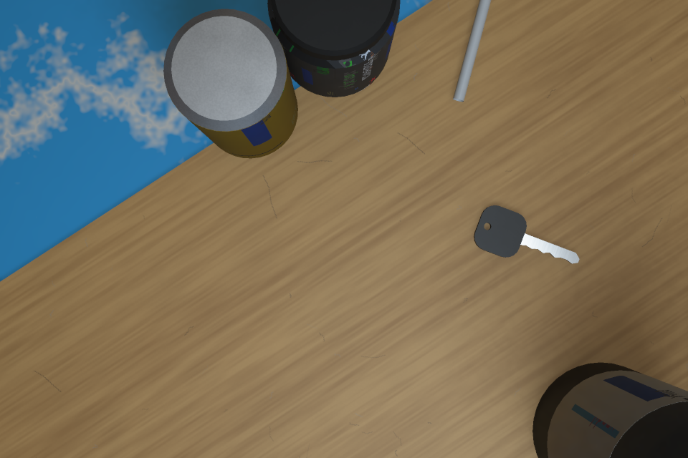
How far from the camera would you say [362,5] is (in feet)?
1.51

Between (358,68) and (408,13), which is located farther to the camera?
(408,13)

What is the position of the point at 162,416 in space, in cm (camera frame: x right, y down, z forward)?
(-10.0, 10.3, 56.9)

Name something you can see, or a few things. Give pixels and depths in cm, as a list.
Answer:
- can (232, 82): 44.0 cm

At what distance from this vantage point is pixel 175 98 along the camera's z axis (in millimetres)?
441

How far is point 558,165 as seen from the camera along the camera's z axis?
1.883 feet

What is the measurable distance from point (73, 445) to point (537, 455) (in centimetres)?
25.6

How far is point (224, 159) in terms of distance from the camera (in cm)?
57.3

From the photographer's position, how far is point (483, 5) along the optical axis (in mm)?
570

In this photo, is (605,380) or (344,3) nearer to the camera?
(344,3)

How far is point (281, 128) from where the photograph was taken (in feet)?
1.68

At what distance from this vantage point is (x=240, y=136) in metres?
0.47

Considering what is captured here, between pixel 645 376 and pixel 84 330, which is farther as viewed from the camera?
pixel 84 330

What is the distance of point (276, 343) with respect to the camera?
1.872ft

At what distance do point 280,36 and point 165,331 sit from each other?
186 mm

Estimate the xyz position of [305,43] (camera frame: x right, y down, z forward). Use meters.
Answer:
(-0.017, -0.083, 0.460)

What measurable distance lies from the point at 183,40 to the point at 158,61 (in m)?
0.14

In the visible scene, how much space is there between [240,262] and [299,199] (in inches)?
1.89
